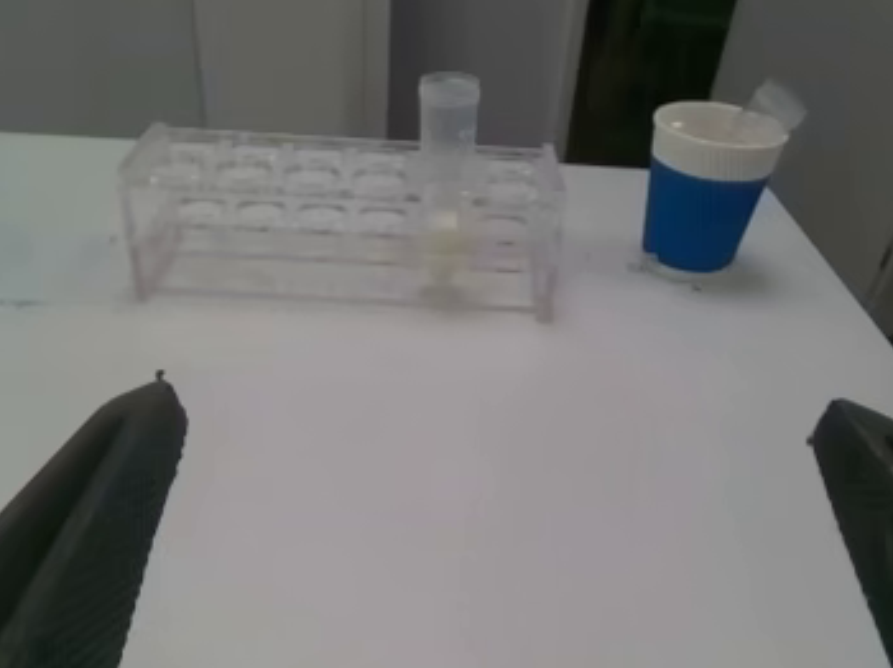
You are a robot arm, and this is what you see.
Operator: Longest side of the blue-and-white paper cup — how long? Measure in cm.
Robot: About 10.0cm.
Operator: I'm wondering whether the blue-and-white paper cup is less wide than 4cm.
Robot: Nope
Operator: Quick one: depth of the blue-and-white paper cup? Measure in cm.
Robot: 46.2cm from the camera.
